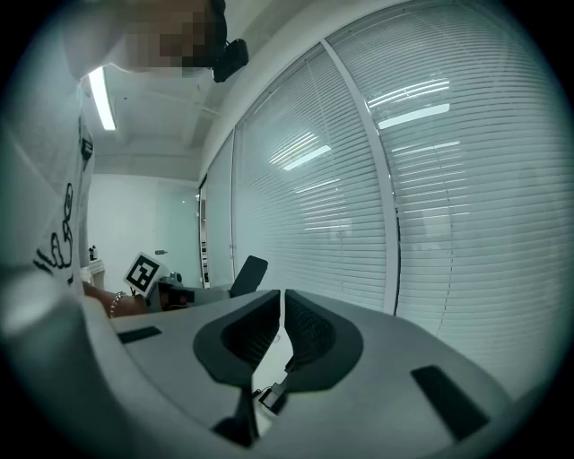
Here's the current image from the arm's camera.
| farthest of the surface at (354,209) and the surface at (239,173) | the surface at (239,173) |
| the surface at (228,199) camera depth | 1149 mm |
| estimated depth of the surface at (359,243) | 407 mm |
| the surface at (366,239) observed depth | 390 mm |
